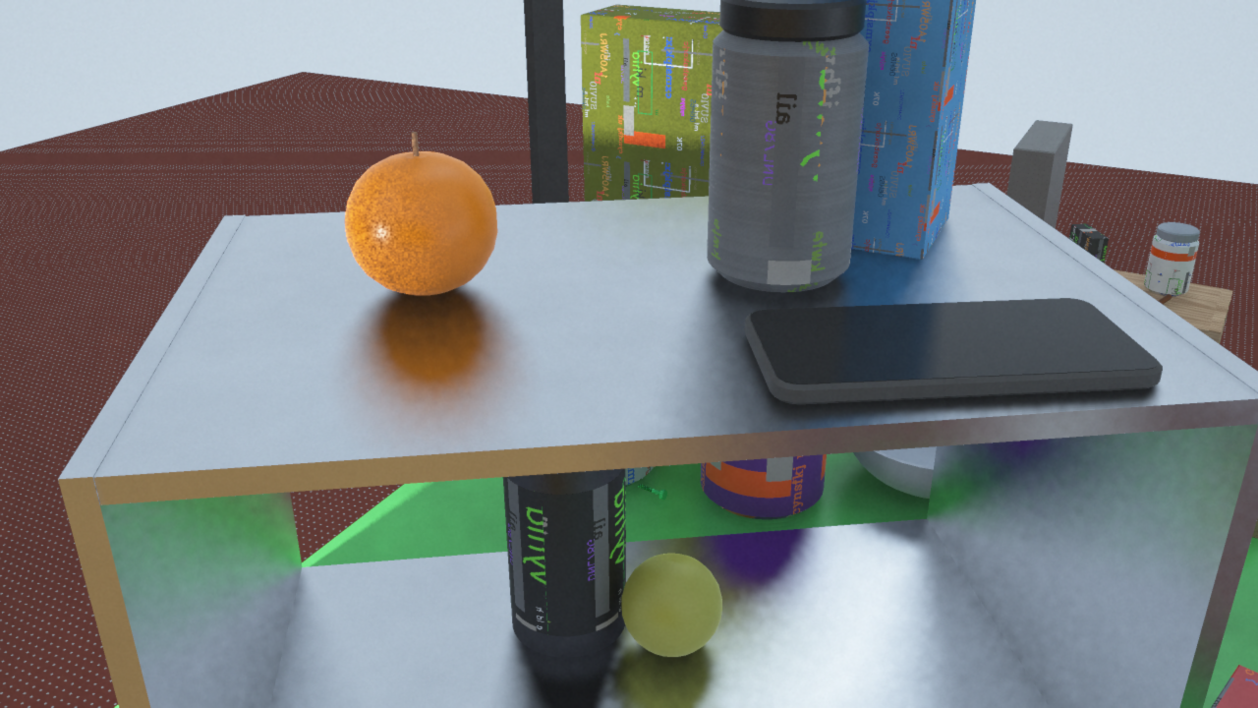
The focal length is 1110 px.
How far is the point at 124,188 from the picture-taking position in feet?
14.628

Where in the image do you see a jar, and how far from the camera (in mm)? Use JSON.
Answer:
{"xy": [785, 141], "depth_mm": 465}

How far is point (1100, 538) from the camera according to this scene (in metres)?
0.527

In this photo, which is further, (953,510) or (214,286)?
(953,510)

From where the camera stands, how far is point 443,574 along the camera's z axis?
0.694 meters

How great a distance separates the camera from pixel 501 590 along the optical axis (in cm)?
68.0

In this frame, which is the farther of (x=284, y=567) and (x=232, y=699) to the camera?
(x=284, y=567)

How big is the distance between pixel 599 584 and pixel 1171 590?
0.285 metres

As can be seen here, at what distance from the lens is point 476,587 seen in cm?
68.2

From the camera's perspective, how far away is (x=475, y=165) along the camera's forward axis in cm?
472.9

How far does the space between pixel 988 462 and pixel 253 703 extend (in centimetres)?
42.3

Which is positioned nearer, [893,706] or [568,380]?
[568,380]

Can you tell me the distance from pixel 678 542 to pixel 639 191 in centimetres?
28.3

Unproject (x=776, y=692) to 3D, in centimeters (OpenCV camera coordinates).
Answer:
(8.0, 18.3, 59.9)

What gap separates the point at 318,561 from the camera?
0.725 m

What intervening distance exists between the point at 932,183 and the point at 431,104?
216.37 inches

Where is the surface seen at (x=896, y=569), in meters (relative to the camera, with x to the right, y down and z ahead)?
(0.168, 0.136, 0.697)

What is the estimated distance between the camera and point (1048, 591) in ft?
1.910
